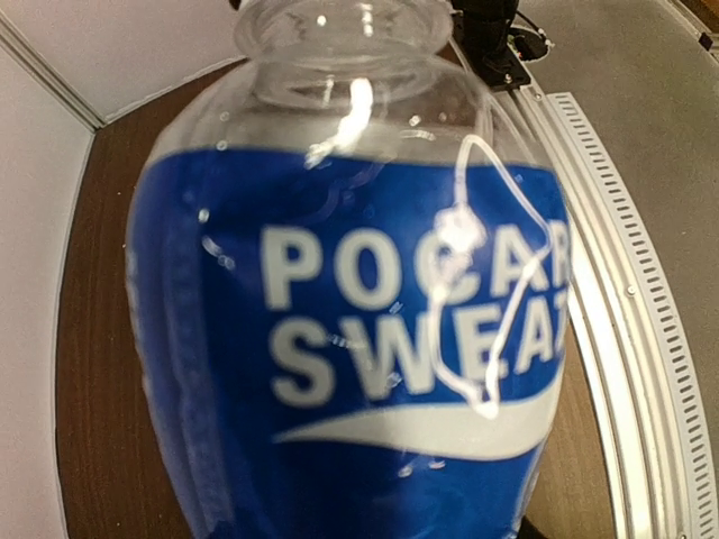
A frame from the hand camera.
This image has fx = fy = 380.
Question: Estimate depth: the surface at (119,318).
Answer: The surface at (119,318) lies at roughly 0.438 m from the camera.

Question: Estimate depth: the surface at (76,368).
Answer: The surface at (76,368) lies at roughly 0.429 m from the camera.

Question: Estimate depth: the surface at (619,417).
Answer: The surface at (619,417) lies at roughly 0.295 m from the camera.

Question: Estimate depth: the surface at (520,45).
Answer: The surface at (520,45) lies at roughly 0.467 m from the camera.

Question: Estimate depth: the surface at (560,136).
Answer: The surface at (560,136) lies at roughly 0.405 m from the camera.

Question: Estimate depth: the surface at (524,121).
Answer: The surface at (524,121) lies at roughly 0.422 m from the camera.

